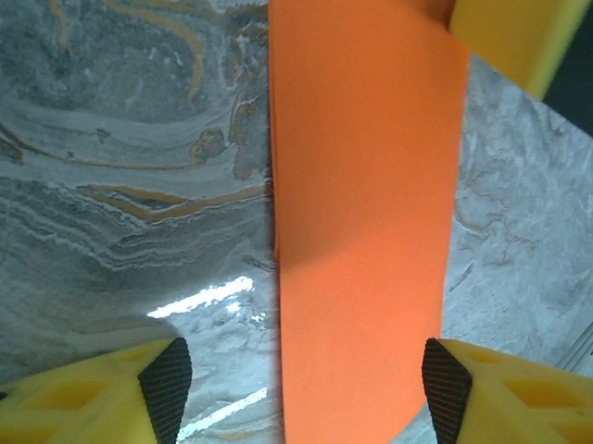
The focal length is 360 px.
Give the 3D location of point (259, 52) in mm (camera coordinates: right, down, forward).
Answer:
(-10, -41, 87)

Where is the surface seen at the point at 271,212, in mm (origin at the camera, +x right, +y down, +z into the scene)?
(-8, -3, 102)

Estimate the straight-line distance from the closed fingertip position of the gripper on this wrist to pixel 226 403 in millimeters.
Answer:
35

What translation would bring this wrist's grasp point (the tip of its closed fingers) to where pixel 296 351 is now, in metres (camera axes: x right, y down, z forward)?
(-0.003, 0.009, 0.030)

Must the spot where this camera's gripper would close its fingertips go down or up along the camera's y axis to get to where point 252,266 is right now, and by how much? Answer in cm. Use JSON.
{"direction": "up", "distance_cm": 2.3}

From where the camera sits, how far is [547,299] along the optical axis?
0.321 m

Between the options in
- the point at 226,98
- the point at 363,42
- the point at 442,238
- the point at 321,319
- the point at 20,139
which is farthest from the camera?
the point at 442,238

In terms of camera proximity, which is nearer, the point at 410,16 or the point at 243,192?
the point at 243,192

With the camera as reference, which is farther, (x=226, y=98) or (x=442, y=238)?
(x=442, y=238)

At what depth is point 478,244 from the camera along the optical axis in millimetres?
197

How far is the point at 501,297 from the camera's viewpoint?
0.243 metres

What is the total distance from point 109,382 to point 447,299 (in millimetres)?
164

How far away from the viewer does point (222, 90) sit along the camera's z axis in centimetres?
8.3

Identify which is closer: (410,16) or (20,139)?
(20,139)

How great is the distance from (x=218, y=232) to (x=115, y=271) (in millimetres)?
25

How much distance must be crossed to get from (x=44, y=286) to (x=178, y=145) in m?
0.039

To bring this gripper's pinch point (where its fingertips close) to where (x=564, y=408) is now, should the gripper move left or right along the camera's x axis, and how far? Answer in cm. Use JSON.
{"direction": "right", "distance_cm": 4.2}

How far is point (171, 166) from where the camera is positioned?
80mm

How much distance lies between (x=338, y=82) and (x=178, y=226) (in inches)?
2.37

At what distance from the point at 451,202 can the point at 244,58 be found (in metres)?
0.118

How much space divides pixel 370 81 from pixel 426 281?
9.7 centimetres

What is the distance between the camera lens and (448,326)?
198mm

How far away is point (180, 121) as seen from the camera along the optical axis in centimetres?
7.9

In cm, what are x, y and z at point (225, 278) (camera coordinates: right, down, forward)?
(-2.0, 1.5, 9.7)

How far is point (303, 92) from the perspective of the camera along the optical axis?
9.8cm

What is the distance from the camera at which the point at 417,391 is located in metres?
0.191

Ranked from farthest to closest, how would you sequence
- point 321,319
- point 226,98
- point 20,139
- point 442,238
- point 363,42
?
point 442,238 > point 321,319 > point 363,42 > point 226,98 > point 20,139
